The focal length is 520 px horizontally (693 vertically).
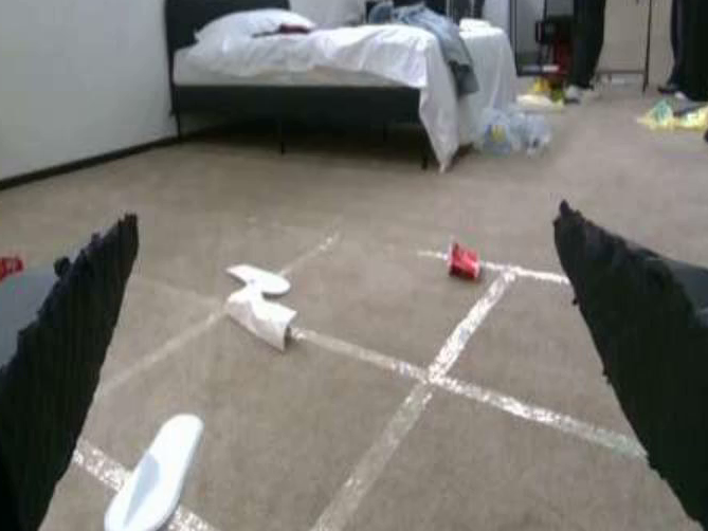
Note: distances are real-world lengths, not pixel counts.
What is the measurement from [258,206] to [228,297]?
80.7cm

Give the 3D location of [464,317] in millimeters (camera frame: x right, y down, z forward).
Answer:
(282, 99, 1367)

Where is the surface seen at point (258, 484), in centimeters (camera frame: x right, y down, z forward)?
(-16.4, 28.0, 87.9)

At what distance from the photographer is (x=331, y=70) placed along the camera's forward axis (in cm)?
290.6

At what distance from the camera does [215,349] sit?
1.248 metres

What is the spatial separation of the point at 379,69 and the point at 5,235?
189.0 centimetres

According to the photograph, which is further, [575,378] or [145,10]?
[145,10]

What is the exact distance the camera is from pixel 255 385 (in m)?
1.120

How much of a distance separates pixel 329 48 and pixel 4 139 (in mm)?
1832

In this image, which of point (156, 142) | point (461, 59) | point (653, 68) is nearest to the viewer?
point (461, 59)

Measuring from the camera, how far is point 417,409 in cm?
104.7

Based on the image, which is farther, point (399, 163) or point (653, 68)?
point (653, 68)

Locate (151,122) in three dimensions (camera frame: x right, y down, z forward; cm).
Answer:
(-140.9, -75.2, 344.5)

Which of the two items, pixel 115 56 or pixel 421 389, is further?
pixel 115 56

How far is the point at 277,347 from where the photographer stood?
1252mm

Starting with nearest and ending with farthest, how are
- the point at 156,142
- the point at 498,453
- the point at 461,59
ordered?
the point at 498,453 < the point at 461,59 < the point at 156,142

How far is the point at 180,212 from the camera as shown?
7.326 ft

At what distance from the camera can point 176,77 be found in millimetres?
3544

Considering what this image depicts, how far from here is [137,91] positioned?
3.313 metres

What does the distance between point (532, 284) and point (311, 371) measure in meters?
0.722

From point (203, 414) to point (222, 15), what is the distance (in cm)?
339.8

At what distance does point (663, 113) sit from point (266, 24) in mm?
2791

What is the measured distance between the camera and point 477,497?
0.856 m
